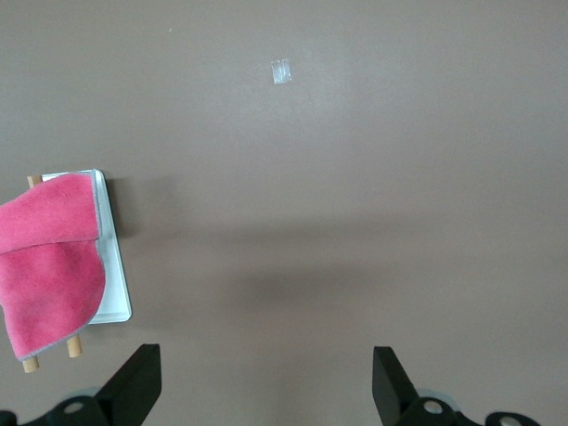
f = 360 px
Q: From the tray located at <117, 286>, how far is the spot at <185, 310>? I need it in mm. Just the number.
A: 113
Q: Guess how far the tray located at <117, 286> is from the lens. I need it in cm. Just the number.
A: 57.0
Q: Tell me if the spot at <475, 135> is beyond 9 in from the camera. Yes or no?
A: Yes.
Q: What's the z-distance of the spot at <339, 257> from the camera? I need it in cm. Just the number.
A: 54.9
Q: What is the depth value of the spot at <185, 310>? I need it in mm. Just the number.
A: 576
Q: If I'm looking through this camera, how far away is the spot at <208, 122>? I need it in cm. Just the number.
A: 52.1
